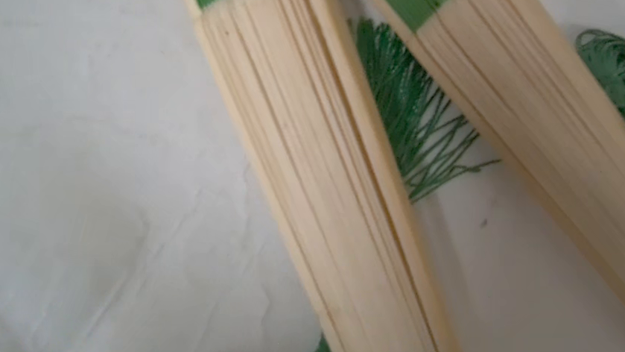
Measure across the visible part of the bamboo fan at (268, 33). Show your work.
Physical span ≈ 2.7 cm
Edge pixels: (209, 58), (337, 6)
Span in pixels = √((337 - 209)² + (58 - 6)²) = 138 px
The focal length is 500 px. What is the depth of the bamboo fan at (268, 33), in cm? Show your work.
Depth = focal length × physical span / span in pixels = 500 × 2.7 / 138 = 9.8 cm
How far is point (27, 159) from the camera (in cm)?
9.8
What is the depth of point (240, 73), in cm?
9.8
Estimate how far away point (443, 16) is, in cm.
11.1
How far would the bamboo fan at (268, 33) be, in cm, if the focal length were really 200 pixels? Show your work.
Depth = focal length × physical span / span in pixels = 200 × 2.7 / 138 = 3.9 cm
